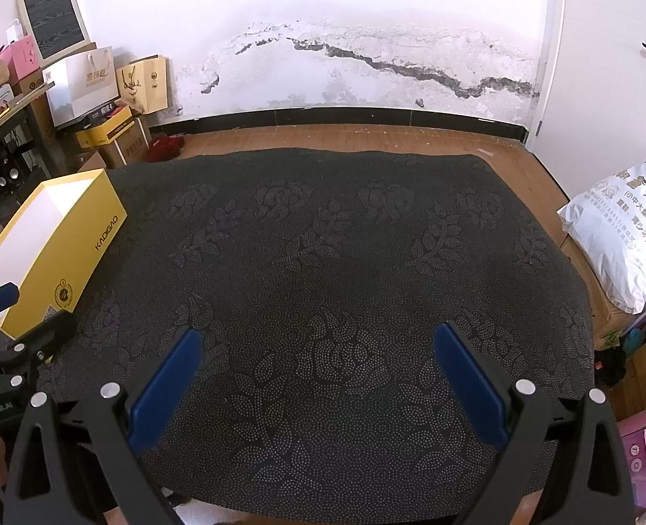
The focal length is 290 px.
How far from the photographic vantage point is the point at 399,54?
48.18 inches

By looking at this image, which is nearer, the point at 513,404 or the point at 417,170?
the point at 513,404

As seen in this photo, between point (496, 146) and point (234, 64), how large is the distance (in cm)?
159.2

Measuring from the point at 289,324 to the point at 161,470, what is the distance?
0.717 ft

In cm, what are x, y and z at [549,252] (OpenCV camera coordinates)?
(35.4, -0.9, 35.6)

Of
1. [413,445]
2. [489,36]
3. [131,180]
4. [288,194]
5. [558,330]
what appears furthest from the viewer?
[489,36]

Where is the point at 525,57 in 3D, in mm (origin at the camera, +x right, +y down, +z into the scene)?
(1188, -1160, 1068)

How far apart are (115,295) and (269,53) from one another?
1.477 m

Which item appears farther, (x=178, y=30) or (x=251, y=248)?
(x=178, y=30)

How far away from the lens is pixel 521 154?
1.375 m

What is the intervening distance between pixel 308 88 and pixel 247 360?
155.0cm

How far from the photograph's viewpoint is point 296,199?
44.4 centimetres

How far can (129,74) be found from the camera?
3.717 ft

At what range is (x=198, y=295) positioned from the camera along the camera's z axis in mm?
339

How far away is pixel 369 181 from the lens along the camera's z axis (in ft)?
1.539

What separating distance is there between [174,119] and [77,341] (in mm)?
1730

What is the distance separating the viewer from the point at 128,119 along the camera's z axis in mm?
1154

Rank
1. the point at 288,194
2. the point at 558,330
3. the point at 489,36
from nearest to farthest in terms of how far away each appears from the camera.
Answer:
1. the point at 558,330
2. the point at 288,194
3. the point at 489,36

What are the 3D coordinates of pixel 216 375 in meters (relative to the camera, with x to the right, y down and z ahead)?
(-0.110, 0.119, 0.275)

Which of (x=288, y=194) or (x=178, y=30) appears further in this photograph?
(x=178, y=30)

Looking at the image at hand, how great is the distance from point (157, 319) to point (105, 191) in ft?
0.813

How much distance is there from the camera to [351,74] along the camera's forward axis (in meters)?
1.341

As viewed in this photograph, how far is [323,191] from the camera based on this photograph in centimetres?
45.6
